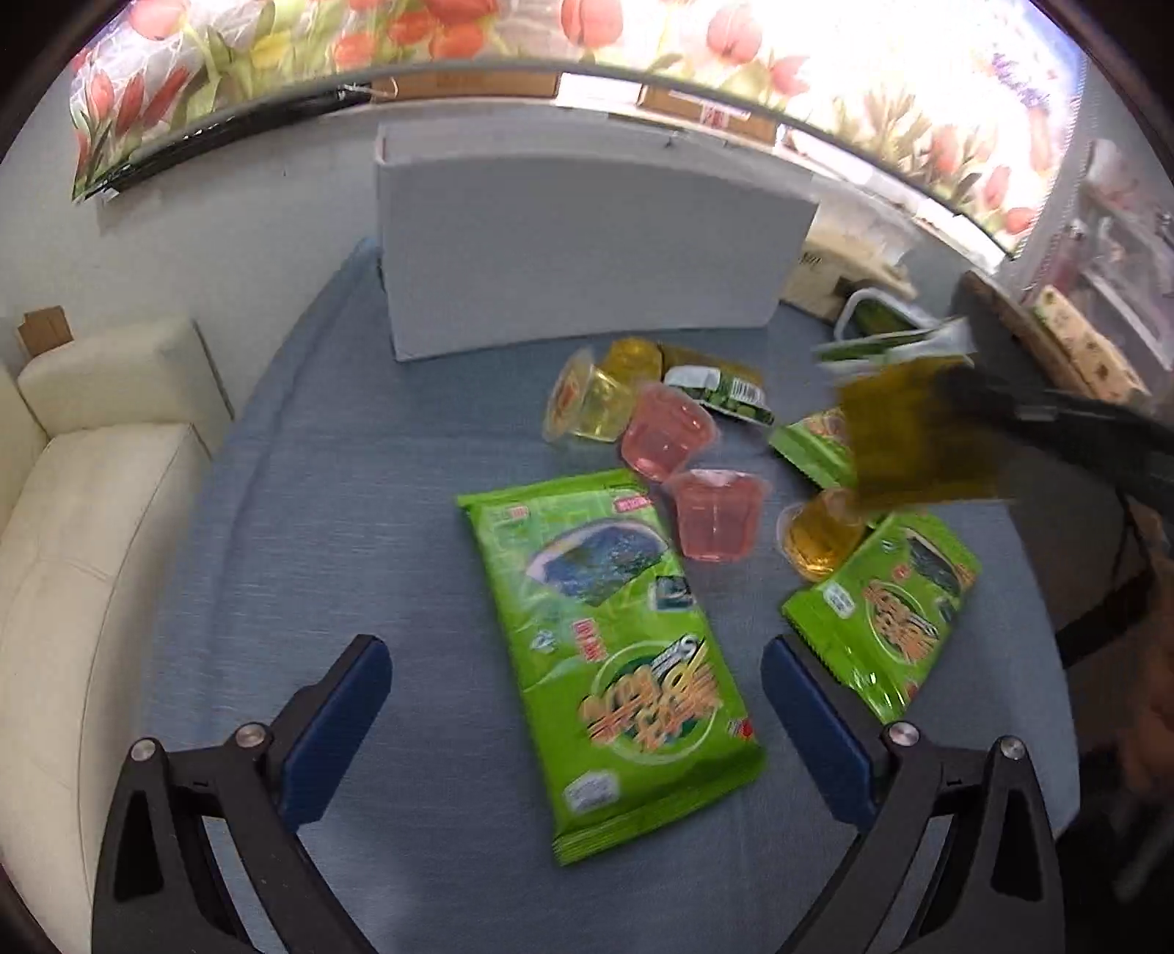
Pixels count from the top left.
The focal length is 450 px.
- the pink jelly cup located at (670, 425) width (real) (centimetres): 3.4
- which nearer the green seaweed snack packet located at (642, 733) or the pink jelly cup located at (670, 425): green seaweed snack packet
